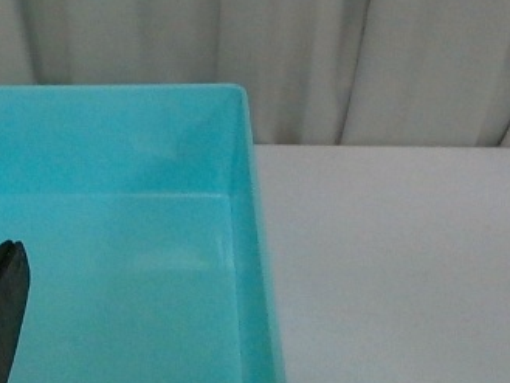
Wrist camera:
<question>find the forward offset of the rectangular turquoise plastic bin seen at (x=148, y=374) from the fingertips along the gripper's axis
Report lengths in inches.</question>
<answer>6.7</answer>
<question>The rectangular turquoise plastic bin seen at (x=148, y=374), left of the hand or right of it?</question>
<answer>left</answer>
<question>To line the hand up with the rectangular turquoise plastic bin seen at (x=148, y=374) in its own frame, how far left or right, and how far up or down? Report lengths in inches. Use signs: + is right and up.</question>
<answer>[-1.9, -10.0]</answer>
